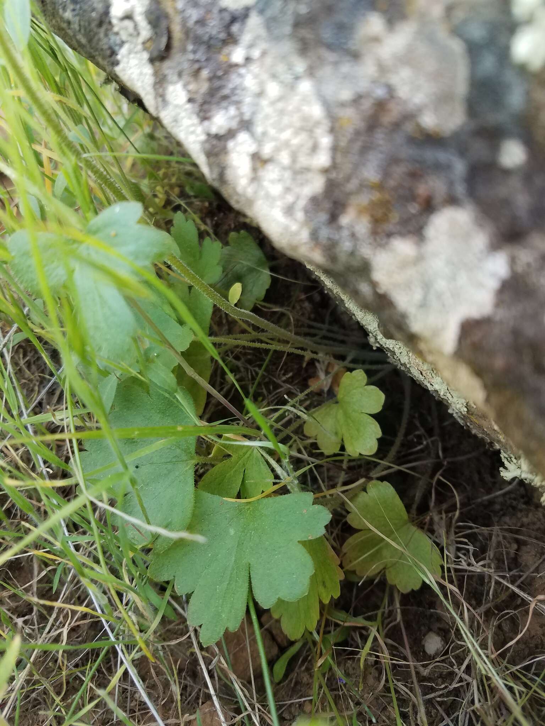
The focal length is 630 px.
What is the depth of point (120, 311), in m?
0.133
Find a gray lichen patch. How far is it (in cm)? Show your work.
Pixel: (442, 277)
Edge pixels: (410, 329), (477, 217)
Span in the image = sqrt((477 - 410)^2 + (329 - 217)^2) = 131 px
Actual span: about 2.3 cm
Distance from the camera = focal length * actual span / span in the image = 630 * 2.3 / 131 = 11.1 cm
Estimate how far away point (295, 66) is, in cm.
11.8
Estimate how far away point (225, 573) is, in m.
0.168
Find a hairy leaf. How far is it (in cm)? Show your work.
Pixel: (242, 557)
Edge pixels: (179, 592), (323, 508)
Span in the image = sqrt((323 - 179)^2 + (592 - 508)^2) = 167 px
Actual span: about 4.5 cm
Distance from the camera = focal length * actual span / span in the image = 630 * 4.5 / 167 = 17.0 cm
